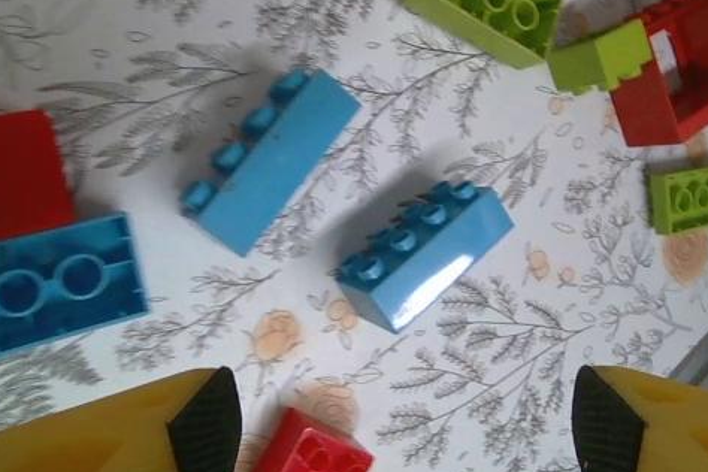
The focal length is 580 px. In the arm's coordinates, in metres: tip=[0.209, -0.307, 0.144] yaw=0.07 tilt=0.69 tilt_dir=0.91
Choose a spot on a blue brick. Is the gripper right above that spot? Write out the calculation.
Blue brick: pixel (423, 253)
Spot straight below the gripper: (230, 294)
Gap right in the image ≈ 0.060 m
Gap up in the image ≈ 0.014 m
Image right, in the arm's axes = (cos(yaw), sin(yaw)) = (cos(0.07), sin(0.07)) = (0.998, 0.070)
Image up, in the arm's axes = (-sin(yaw), cos(yaw)) = (-0.070, 0.998)
Move = gap right × image right + gap up × image up = 0.060 × (0.998, 0.070) + 0.014 × (-0.070, 0.998) = (0.059, 0.018) m
New position = tip + move = (0.209, -0.307) + (0.059, 0.018) = (0.268, -0.289) m
Length of the move = √(0.059² + 0.018²) = 0.062 m
Lined up (within 0.02 m)? 0.062 ≥ 0.02, so no
